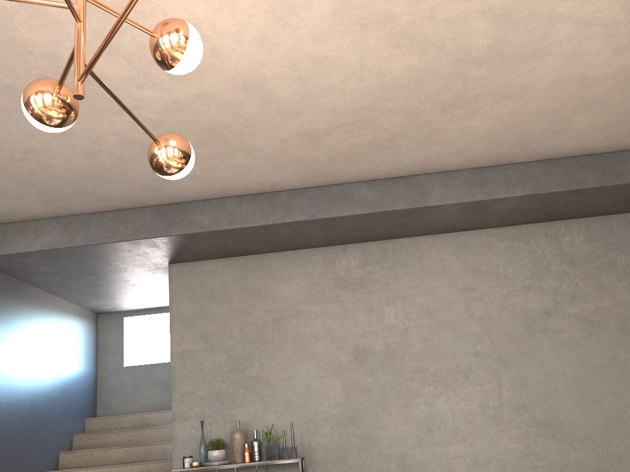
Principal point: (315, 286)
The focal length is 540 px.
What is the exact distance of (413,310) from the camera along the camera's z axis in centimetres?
510

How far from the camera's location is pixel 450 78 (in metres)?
3.38

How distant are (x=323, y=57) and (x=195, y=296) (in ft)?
9.46

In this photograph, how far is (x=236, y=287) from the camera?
5281mm

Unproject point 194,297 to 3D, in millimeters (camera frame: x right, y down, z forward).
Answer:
(-1171, 111, 5289)

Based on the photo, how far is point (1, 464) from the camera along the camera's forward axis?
4858 millimetres

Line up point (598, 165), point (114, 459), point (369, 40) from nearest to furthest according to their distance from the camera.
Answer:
1. point (369, 40)
2. point (598, 165)
3. point (114, 459)

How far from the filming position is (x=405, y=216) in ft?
15.5

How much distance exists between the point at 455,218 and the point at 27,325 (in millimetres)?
4329

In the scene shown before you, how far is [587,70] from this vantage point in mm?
3429

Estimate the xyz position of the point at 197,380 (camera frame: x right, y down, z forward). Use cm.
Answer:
(-110, 88, 508)

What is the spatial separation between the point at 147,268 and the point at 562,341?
13.2 ft

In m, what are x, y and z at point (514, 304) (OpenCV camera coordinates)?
(1.85, 0.17, 5.04)

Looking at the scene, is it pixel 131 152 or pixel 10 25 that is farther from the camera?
pixel 131 152

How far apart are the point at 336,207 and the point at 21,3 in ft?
8.80

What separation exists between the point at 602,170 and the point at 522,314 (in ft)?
4.60

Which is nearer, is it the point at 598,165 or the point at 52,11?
the point at 52,11

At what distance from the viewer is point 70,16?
2623 millimetres

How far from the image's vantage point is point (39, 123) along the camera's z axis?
1951 mm

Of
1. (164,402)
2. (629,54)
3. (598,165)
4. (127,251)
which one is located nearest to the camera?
(629,54)

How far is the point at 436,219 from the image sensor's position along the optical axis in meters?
4.88

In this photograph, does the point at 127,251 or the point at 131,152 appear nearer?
the point at 131,152

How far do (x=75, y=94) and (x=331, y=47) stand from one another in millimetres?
1757
